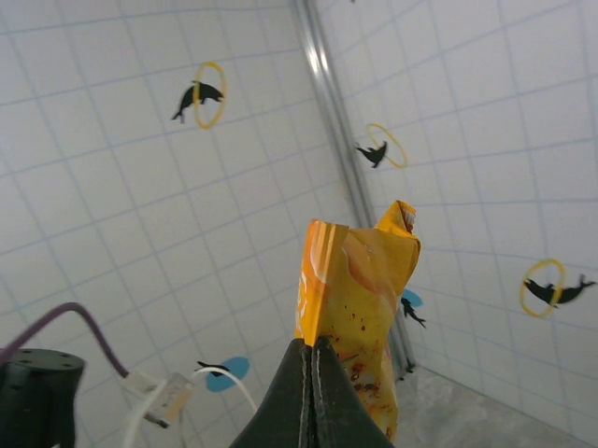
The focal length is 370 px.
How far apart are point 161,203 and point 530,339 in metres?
0.624

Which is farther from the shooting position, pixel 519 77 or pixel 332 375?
pixel 519 77

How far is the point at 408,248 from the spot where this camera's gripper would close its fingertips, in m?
0.053

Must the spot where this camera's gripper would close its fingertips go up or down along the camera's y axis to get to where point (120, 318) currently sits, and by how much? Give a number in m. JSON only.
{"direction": "down", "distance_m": 0.112}

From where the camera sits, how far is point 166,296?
59.8cm

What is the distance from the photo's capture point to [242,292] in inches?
26.13

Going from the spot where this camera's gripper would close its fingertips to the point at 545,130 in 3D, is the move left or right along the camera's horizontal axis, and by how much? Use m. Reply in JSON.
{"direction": "right", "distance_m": 0.297}

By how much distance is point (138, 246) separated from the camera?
1.885 feet

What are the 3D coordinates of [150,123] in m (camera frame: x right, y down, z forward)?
(-0.241, -0.160, 0.577)

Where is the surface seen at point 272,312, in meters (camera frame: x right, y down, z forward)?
(-0.057, 0.166, 0.694)

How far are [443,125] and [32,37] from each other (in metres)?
0.601

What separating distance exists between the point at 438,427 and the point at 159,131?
2.268 ft

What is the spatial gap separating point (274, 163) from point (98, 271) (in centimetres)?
34.4

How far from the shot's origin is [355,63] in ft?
2.170

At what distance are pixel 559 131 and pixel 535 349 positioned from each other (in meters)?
0.339

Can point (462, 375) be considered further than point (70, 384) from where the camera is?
Yes

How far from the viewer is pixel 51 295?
519 millimetres

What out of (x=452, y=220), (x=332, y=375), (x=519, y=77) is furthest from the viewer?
(x=452, y=220)

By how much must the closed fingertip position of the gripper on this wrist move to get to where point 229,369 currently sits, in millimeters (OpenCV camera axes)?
(-134, 227, 563)

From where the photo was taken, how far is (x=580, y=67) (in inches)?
15.61

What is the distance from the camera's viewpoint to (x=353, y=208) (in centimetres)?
76.4

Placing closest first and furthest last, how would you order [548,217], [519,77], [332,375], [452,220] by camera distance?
[332,375]
[519,77]
[548,217]
[452,220]

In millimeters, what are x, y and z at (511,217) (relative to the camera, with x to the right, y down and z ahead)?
(301, -10, 522)

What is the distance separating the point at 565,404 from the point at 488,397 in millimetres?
134

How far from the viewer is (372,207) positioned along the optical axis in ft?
2.521

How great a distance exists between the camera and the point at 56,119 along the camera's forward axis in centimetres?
51.5

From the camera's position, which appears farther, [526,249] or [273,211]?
[273,211]
